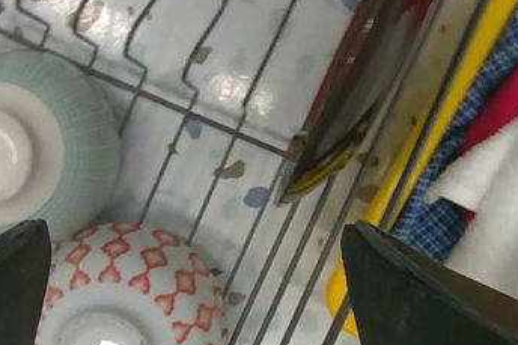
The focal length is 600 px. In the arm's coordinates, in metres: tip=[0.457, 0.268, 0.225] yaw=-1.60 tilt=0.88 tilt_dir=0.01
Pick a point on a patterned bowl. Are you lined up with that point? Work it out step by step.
Patterned bowl: pixel (131, 336)
Going straight down, the gripper lands at: (214, 188)
Gap right in the image ≈ -0.037 m
Gap up in the image ≈ -0.068 m
Image right, in the arm's axes = (cos(yaw), sin(yaw)) = (cos(-1.60), sin(-1.60)) = (-0.029, -1.000)
Image up, in the arm's axes = (-sin(yaw), cos(yaw)) = (1.000, -0.029)
Move = gap right · image right + gap up · image up = -0.037 · (-0.029, -1.000) + (-0.068) · (1.000, -0.029) = (-0.067, 0.039) m
New position = tip + move = (0.457, 0.268) + (-0.067, 0.039) = (0.390, 0.307) m
Distance to move = √((-0.067)² + 0.039²) = 0.078 m
Lined up (within 0.02 m)? 0.078 ≥ 0.02, so no
